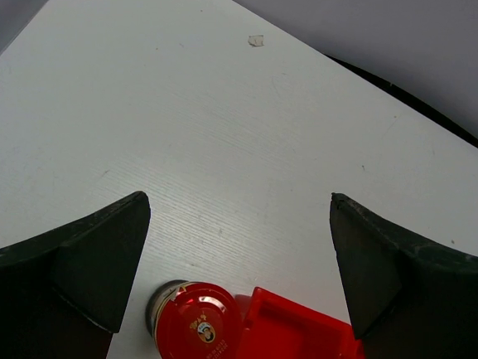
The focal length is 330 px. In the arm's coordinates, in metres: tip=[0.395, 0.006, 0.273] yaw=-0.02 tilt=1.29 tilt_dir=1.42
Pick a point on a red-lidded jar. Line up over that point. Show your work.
Red-lidded jar: pixel (192, 317)
Where the gripper would land: (157, 255)
Error right in the picture ~ 0.012 m
Error up in the picture ~ -0.058 m
Picture right, in the arm's axes = (cos(yaw), sin(yaw)) = (cos(-0.02), sin(-0.02)) = (1.000, -0.020)
Picture up, in the arm's axes = (-sin(yaw), cos(yaw)) = (0.020, 1.000)
Move = error right * picture right + error up * picture up = 0.012 * (1.000, -0.020) + (-0.058) * (0.020, 1.000) = (0.011, -0.058) m
Target = tip + move = (0.395, 0.006) + (0.011, -0.058) = (0.406, -0.052) m
Length of the move = sqrt(0.011**2 + (-0.058)**2) = 0.059 m
Lined up before moving (within 0.02 m)? 0.059 >= 0.02, so no
